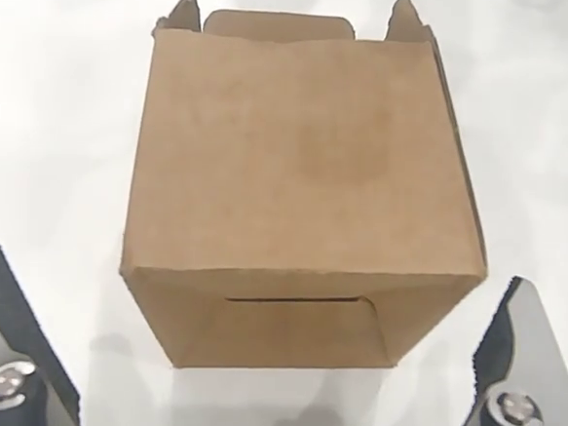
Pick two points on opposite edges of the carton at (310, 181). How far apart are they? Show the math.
Real size ≈ 7.8 cm
Edge pixels: (132, 180), (470, 182)
Apparent size = √((470 − 132)² + (182 − 180)²) = 338 px
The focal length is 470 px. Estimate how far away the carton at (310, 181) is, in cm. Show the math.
Distance = focal length × real size ÷ apparent size = 470 × 7.8 ÷ 338 = 10.8 cm
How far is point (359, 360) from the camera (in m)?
0.16
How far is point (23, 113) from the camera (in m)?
0.22
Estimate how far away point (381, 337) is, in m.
0.14
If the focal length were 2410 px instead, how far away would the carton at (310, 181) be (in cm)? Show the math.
Distance = focal length × real size ÷ apparent size = 2410 × 7.8 ÷ 338 = 55.6 cm
